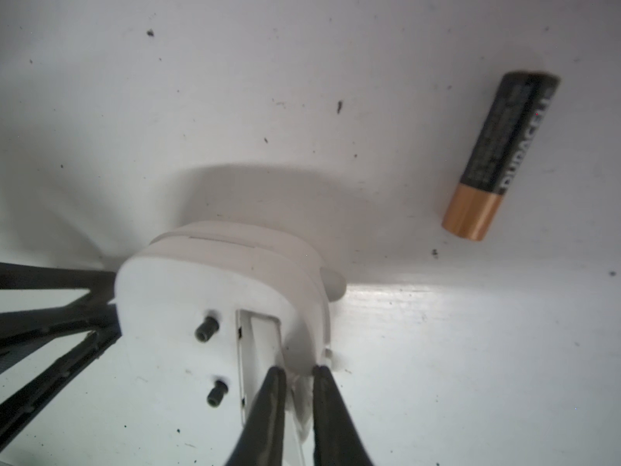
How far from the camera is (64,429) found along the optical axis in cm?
23.9

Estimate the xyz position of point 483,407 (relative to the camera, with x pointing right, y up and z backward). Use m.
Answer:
(0.080, -0.076, -0.128)

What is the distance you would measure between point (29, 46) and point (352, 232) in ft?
0.57

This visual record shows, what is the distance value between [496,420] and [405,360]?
49mm

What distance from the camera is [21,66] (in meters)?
0.12

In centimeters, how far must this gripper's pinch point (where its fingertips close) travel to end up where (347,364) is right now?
5.1

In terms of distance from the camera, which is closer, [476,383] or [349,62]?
[349,62]

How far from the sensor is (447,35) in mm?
88

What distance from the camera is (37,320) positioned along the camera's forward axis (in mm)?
103

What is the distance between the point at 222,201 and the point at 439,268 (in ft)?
0.32

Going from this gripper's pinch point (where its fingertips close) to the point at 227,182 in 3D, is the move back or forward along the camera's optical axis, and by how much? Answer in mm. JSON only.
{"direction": "forward", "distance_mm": 21}

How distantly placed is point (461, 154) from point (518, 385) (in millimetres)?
99

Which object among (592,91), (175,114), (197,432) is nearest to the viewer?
(592,91)

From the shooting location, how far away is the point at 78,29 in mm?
108

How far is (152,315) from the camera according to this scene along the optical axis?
10.4 centimetres

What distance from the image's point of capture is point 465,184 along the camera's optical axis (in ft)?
0.30

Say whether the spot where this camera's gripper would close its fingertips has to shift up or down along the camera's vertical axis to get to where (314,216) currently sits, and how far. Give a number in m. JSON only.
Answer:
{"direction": "up", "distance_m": 0.057}

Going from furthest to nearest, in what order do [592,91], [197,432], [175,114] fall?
[197,432] → [175,114] → [592,91]

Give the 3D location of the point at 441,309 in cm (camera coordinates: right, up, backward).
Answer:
(5.6, -3.1, -11.7)

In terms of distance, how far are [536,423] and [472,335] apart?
52 mm

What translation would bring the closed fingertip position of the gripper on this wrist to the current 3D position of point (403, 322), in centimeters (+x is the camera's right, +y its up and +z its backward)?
(4.8, 1.2, -2.7)

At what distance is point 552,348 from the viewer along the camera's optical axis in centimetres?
11.3

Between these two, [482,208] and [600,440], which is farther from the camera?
[600,440]

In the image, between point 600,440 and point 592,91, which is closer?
point 592,91

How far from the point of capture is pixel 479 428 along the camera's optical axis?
0.13m

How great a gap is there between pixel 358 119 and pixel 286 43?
1.46 inches

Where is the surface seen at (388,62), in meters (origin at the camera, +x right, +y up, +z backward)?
(0.027, 0.055, -0.093)
